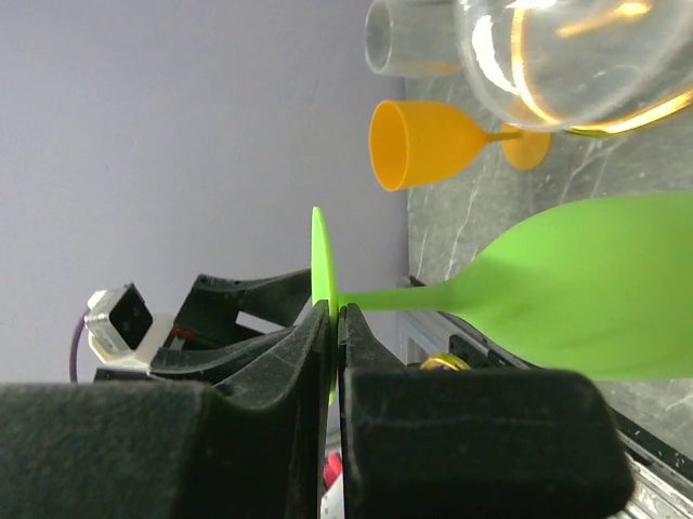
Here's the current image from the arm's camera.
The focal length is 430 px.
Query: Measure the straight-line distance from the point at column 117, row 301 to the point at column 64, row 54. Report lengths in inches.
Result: Around 15.8 in
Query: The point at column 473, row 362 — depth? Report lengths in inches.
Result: Around 23.9 in
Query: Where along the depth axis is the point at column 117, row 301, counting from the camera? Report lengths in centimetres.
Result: Around 34.0 cm
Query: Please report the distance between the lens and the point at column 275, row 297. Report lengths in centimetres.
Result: Around 39.0 cm
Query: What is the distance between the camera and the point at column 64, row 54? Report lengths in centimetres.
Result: Around 54.1 cm
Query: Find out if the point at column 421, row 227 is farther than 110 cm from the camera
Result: No
